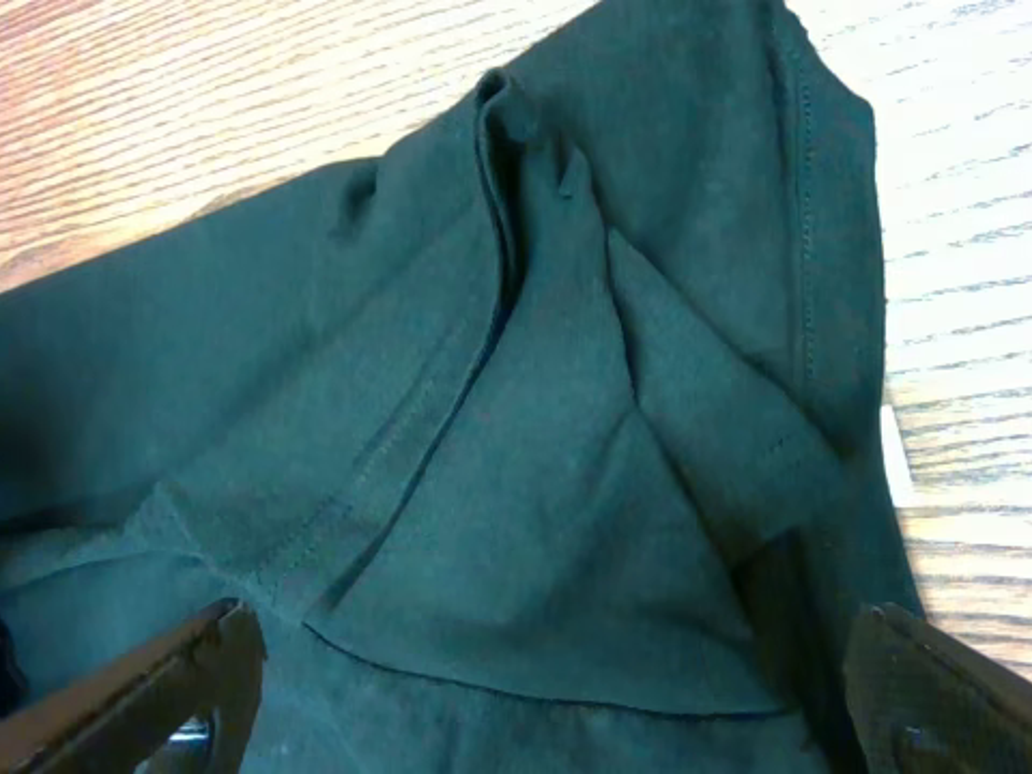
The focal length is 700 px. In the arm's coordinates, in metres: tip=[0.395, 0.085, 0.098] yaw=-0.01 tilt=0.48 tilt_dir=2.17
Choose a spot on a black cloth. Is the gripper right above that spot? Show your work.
Black cloth: pixel (452, 407)
Where the gripper would land: (646, 517)
Offset right in the image ≈ -0.052 m
Offset up in the image ≈ 0.025 m
Image right, in the arm's axes = (cos(yaw), sin(yaw)) = (cos(-0.01), sin(-0.01)) = (1.000, -0.010)
Image up, in the arm's axes = (-sin(yaw), cos(yaw)) = (0.010, 1.000)
Move = offset right · image right + offset up · image up = -0.052 · (1.000, -0.010) + 0.025 · (0.010, 1.000) = (-0.052, 0.026) m
Goal = tip + move = (0.395, 0.085) + (-0.052, 0.026) = (0.343, 0.111) m
Distance to move = √((-0.052)² + 0.026²) = 0.058 m
Lined up (within 0.02 m)? 0.058 ≥ 0.02, so no
